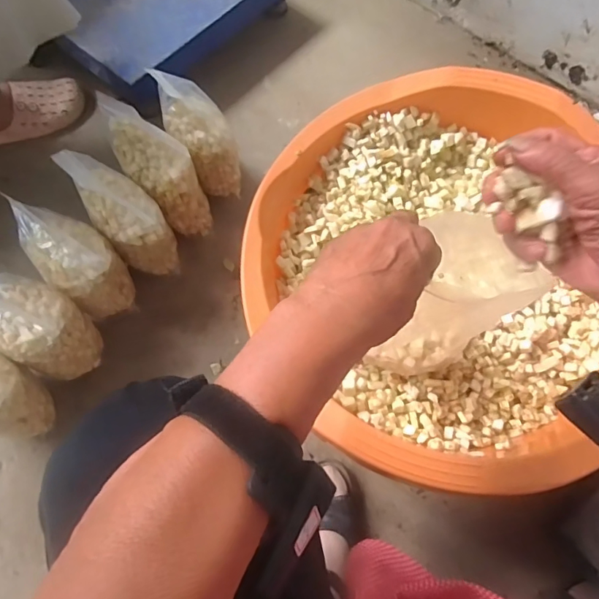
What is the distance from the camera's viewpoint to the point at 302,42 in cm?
94.6

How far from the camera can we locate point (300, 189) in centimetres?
61.9

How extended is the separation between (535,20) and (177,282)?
75.9 centimetres

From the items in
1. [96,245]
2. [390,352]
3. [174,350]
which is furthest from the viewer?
[174,350]

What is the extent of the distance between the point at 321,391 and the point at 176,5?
87.1cm

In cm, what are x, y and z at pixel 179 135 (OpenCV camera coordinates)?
(-17.7, -24.2, 70.0)

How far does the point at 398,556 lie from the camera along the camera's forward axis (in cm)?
37.6

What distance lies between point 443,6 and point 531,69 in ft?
0.711

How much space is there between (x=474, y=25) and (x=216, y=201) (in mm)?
609

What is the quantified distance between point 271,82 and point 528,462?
794 millimetres

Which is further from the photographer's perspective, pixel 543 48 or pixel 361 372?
pixel 543 48

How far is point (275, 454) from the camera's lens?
0.212 meters

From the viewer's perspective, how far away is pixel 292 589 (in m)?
0.287

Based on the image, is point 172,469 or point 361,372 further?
point 361,372

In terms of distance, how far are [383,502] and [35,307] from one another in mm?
518

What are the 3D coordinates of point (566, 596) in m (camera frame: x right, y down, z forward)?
(0.328, 0.364, 0.557)

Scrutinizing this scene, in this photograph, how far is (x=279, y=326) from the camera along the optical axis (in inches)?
9.55

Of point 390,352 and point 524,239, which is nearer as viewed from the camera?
point 524,239

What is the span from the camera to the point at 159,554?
0.189 meters

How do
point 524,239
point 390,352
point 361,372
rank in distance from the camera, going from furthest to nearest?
point 361,372 > point 390,352 > point 524,239

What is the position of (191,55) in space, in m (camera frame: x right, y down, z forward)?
(-0.187, -0.424, 0.828)

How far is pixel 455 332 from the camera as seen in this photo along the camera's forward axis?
19.39 inches

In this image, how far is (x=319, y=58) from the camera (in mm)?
921
